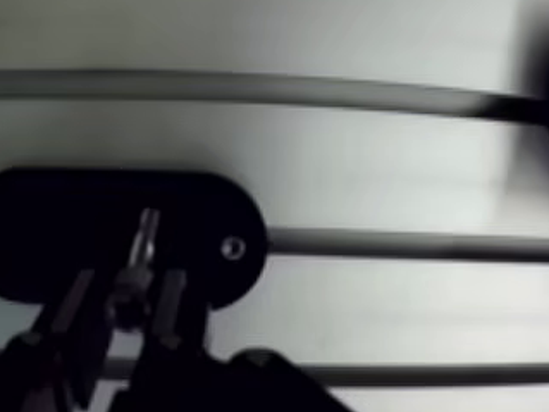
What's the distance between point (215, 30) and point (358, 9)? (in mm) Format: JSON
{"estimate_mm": 46}
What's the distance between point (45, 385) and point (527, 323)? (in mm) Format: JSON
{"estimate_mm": 181}
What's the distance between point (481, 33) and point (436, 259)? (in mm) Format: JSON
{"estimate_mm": 80}
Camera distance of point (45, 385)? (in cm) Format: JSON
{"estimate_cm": 12.0}
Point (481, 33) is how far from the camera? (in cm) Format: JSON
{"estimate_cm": 21.0}
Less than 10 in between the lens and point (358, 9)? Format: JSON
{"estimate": true}
